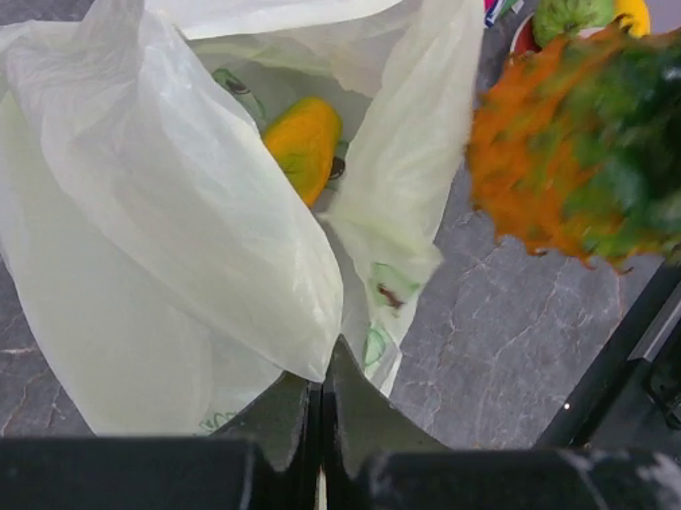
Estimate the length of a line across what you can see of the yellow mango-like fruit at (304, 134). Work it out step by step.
True size ~ 5.4 cm
Edges: (288, 110), (331, 173)
Apparent size = sqrt((331 - 288)**2 + (173 - 110)**2) = 76 px
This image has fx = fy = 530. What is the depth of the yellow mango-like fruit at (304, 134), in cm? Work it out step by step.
Depth = focal length * true size / apparent size = 530 * 5.4 / 76 = 37.7 cm
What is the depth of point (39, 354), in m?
0.342
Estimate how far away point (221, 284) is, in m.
0.123
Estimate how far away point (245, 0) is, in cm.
15.5
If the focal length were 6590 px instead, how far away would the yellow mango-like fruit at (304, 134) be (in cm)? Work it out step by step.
Depth = focal length * true size / apparent size = 6590 * 5.4 / 76 = 468.2 cm
